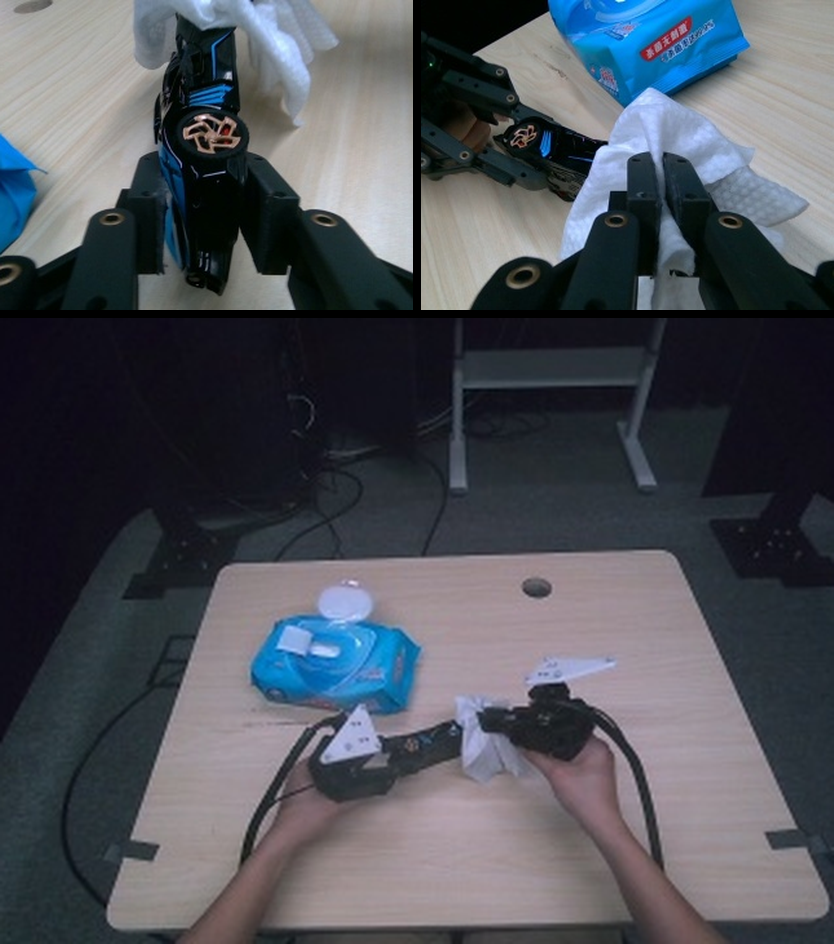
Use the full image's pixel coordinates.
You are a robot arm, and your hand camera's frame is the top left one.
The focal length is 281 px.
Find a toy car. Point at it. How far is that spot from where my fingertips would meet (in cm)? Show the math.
Where the fingertips would meet: pixel (199, 173), depth: about 11.4 cm
Toy car: pixel (199, 160), depth: about 7.8 cm
Ahead = object depth - fingertip depth = 7.8 - 11.4 = -3.6 cm
Right of the fingertips: about -0.3 cm
Down from the fingertips: about -0.6 cm
Straight-line distance = sqrt(ahead^2 + right^2 + down^2) = sqrt((-3.6)^2 + (-0.3)^2 + (-0.6)^2) = 3.7 cm
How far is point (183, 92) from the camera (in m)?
0.094
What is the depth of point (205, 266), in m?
0.084
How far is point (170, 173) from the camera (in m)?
0.084
